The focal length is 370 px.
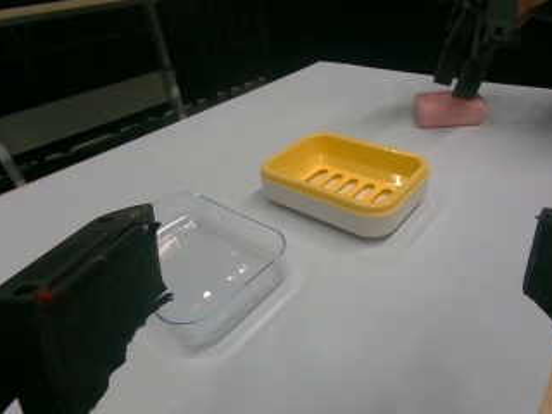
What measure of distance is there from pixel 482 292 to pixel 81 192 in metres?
0.39

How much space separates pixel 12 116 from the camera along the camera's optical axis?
1.58 m

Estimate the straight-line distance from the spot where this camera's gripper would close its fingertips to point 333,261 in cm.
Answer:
16.7

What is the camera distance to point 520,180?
0.32 metres

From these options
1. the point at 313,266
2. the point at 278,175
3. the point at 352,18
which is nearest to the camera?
the point at 313,266

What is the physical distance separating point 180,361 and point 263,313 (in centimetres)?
5.6

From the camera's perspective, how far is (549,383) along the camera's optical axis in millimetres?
179

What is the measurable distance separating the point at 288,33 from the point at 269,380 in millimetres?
1435

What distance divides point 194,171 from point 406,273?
0.26 metres

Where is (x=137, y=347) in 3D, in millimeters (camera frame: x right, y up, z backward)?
(-85, -86, -236)

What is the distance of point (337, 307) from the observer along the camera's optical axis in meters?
0.24

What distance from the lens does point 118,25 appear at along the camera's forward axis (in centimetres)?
201.7

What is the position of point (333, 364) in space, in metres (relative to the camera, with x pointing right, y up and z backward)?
(0.033, -0.088, -0.206)

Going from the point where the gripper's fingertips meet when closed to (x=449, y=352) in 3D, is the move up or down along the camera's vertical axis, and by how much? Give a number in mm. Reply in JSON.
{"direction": "down", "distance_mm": 75}

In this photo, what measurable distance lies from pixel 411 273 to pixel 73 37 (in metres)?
2.18

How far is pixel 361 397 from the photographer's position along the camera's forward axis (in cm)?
18.9

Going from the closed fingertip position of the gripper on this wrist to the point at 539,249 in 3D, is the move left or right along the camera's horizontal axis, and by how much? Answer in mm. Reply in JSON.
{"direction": "right", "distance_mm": 43}

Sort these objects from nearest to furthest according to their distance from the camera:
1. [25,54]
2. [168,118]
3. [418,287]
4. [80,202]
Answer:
[418,287], [80,202], [25,54], [168,118]

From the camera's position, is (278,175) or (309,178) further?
(309,178)

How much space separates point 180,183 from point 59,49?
6.297 feet

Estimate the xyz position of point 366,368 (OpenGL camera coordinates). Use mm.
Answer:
(50, -89, -201)

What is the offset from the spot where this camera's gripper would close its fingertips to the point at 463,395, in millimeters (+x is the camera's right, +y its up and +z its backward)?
(75, -89, -69)

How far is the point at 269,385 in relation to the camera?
0.663 ft

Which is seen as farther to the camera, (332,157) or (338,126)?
(338,126)

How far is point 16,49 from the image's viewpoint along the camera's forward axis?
1.80m

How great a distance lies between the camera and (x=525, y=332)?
0.667 feet

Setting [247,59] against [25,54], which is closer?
[25,54]
